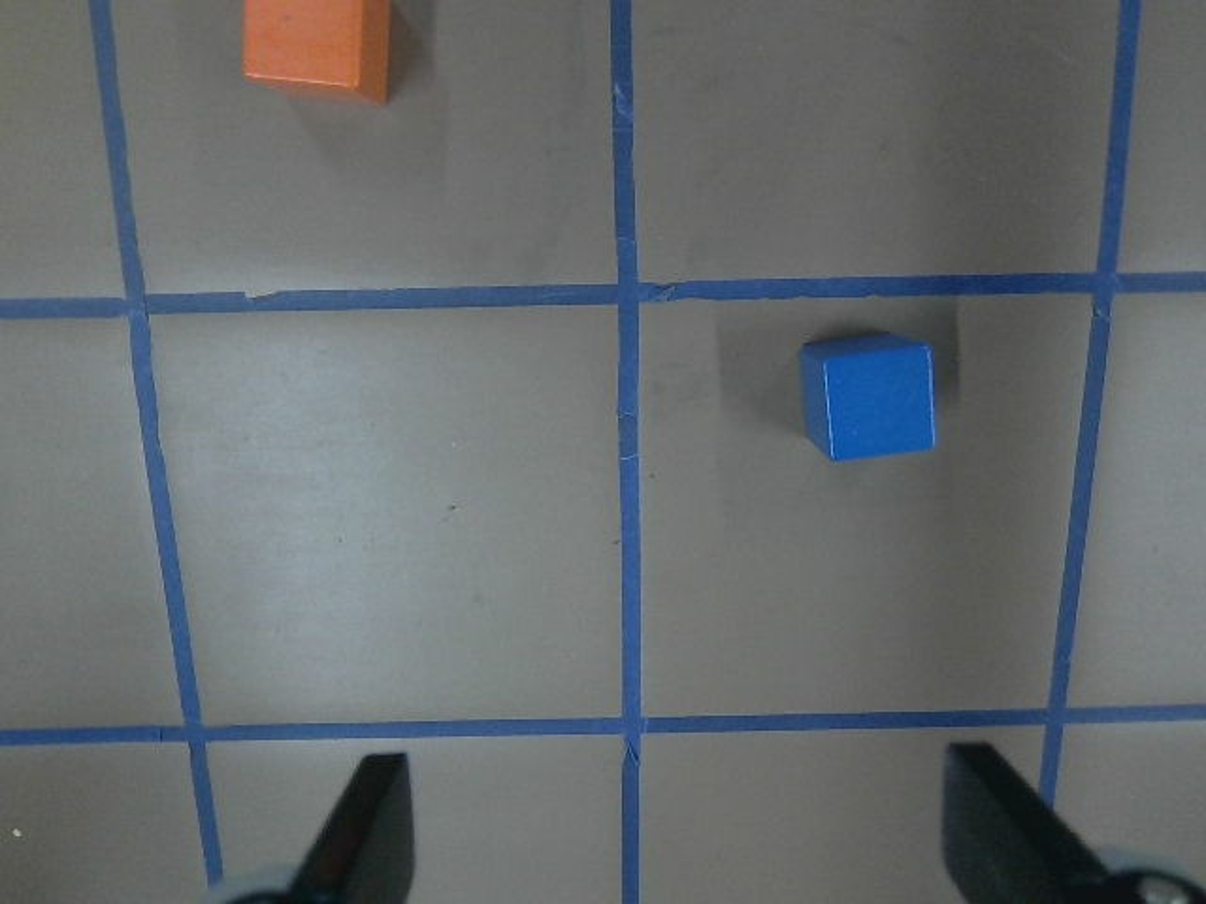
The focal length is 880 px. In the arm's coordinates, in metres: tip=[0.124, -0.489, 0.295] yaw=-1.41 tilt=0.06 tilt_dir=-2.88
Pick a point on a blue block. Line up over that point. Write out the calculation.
Blue block: at (869, 385)
Going straight down, the gripper lands at: (630, 470)
Offset right in the image: about 0.108 m
Offset up in the image: about 0.047 m
Image right, in the arm's axes = (cos(yaw), sin(yaw)) = (cos(-1.41), sin(-1.41)) = (0.160, -0.987)
Image up, in the arm's axes = (-sin(yaw), cos(yaw)) = (0.987, 0.160)
Move = offset right * image right + offset up * image up = 0.108 * (0.160, -0.987) + 0.047 * (0.987, 0.160) = (0.064, -0.099) m
New position = tip + move = (0.124, -0.489) + (0.064, -0.099) = (0.188, -0.588) m
Length of the move = sqrt(0.064^2 + (-0.099)^2) = 0.118 m
Lined up already (within 0.02 m)? 0.118 >= 0.02, so no
